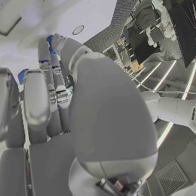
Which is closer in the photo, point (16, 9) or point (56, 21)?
point (16, 9)

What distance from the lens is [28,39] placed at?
3.34 inches

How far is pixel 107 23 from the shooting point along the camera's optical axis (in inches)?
8.22

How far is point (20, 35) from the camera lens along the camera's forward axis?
7.0cm

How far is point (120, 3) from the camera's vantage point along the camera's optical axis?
15.7cm

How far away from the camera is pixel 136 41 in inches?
86.68

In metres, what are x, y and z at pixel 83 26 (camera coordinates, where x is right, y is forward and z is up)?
(-0.022, 0.143, 0.096)

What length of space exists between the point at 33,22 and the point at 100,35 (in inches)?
9.12

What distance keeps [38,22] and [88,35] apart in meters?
0.144

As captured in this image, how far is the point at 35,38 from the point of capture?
0.296 feet

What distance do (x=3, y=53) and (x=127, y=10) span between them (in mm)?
278

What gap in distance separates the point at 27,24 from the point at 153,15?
1905 mm

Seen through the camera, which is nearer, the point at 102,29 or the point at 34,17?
the point at 34,17

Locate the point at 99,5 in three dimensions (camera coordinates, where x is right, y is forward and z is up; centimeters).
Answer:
(0.7, 12.0, 11.0)

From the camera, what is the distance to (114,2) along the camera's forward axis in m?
0.138

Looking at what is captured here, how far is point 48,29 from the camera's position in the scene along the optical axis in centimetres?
9.3

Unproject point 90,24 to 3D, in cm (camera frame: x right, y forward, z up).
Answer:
(-1.1, 16.0, 10.9)

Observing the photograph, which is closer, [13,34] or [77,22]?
[13,34]

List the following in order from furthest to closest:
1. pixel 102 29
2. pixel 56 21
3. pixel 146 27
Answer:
pixel 146 27 → pixel 102 29 → pixel 56 21

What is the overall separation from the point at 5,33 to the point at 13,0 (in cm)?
2.4

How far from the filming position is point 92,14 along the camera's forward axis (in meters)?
0.130

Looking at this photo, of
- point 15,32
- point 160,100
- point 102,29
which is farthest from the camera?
point 160,100

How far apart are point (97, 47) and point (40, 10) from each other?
0.351 meters
